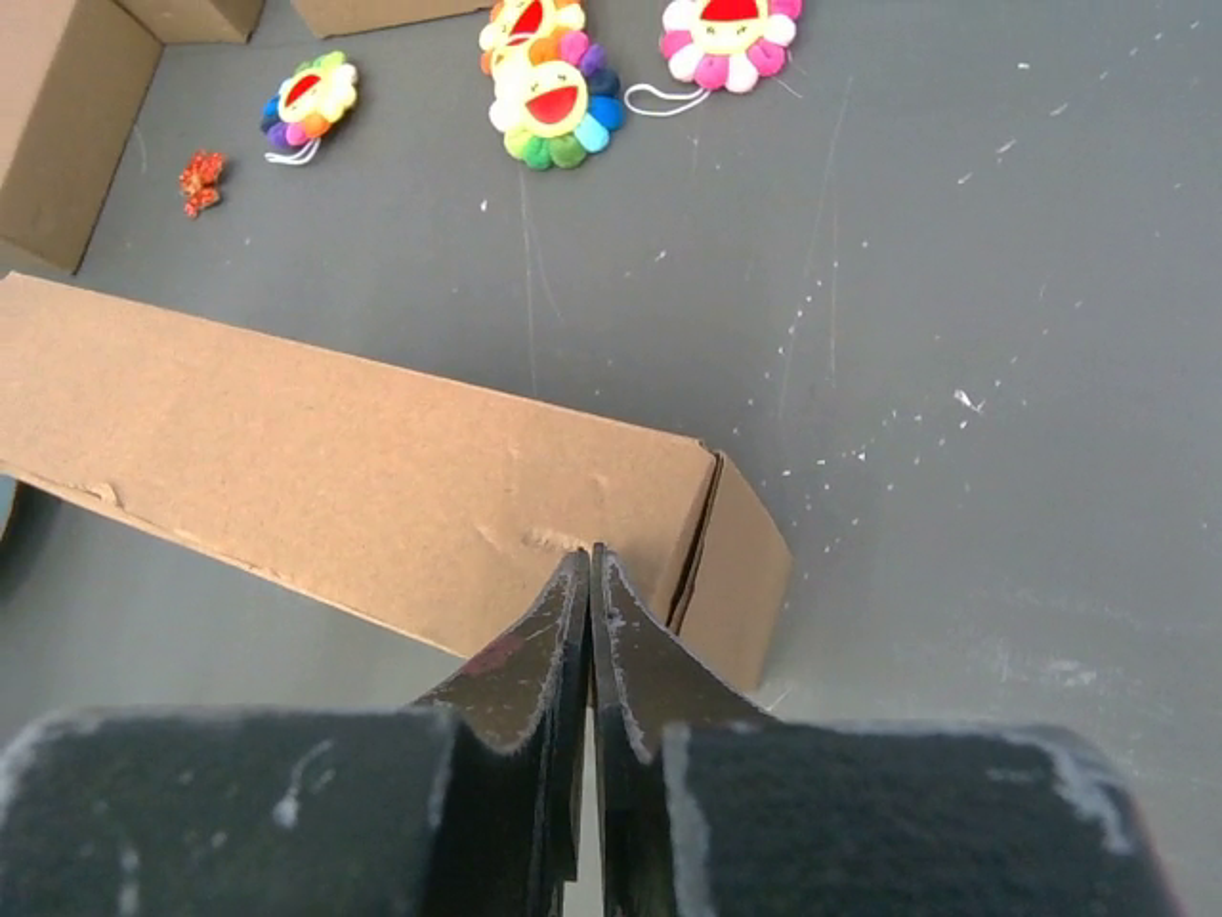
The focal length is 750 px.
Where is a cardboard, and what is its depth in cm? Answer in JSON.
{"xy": [417, 501], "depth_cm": 17.4}
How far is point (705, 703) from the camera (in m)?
0.078
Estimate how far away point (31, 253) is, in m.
0.490
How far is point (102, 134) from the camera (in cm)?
51.6
